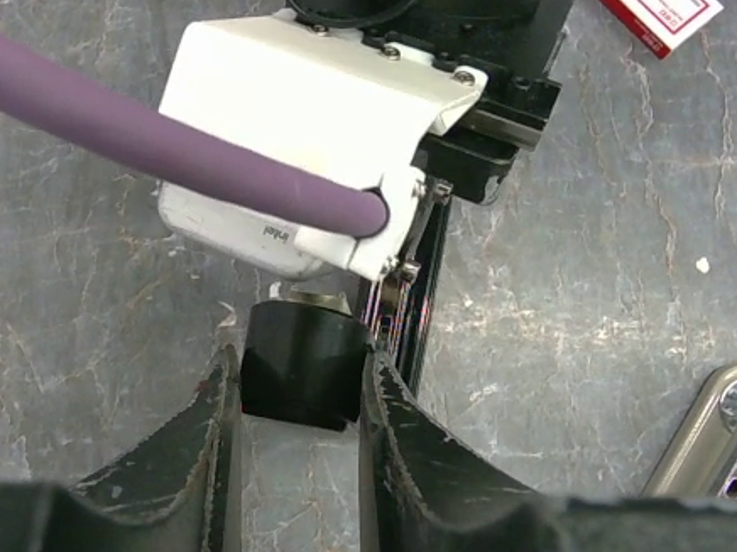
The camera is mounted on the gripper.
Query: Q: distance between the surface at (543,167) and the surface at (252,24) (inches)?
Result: Best guess: 8.3 in.
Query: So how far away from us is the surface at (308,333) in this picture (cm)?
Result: About 14.2 cm from the camera.
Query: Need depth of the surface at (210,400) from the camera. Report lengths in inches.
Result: That's 4.3 in.
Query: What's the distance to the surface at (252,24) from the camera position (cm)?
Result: Around 15.2 cm.
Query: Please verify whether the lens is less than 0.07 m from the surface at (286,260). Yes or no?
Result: No.
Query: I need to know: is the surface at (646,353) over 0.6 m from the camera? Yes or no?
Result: No.
